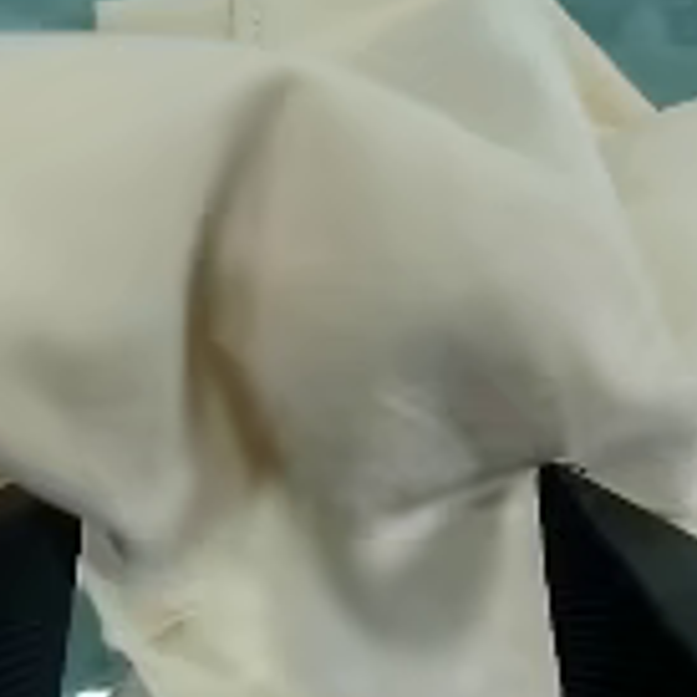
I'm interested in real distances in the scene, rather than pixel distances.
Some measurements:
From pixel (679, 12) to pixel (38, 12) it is 14.9 cm.
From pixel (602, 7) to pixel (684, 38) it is 2.6 cm.
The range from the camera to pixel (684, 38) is 28.1 cm.
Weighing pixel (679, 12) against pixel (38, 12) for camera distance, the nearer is pixel (38, 12).
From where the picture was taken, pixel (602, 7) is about 26.6 cm away.
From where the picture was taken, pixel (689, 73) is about 28.4 cm away.
